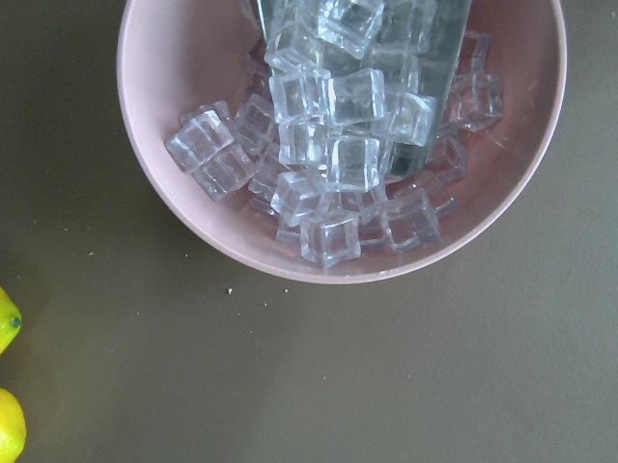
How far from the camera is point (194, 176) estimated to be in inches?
9.27

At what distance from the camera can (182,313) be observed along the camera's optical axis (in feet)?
0.98

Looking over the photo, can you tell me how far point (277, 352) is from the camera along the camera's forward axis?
294 mm

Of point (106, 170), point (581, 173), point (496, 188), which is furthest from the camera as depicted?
point (106, 170)

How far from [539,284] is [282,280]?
165mm

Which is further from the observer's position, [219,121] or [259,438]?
[259,438]

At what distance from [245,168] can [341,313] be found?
115mm

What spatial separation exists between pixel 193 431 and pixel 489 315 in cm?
20.8

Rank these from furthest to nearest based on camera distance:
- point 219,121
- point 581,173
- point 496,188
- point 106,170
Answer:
point 106,170 > point 581,173 > point 219,121 > point 496,188

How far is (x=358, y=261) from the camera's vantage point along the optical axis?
0.712 ft

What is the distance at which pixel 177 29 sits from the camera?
234 mm

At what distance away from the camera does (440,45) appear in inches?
8.01

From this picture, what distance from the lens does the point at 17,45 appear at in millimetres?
310

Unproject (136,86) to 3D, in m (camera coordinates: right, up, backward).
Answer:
(-0.083, 0.068, -0.212)

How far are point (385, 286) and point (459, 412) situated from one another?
9.2 cm

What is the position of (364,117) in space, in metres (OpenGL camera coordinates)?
(0.024, 0.051, -0.200)

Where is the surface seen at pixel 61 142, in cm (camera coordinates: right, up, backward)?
(-17.1, 6.1, -30.7)

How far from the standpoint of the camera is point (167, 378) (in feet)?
0.98

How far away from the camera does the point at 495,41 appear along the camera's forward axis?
0.766 ft

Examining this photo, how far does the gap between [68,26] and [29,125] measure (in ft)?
0.24

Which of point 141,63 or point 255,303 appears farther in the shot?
point 255,303

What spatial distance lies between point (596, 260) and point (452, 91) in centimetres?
14.7

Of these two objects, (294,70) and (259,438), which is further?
(259,438)
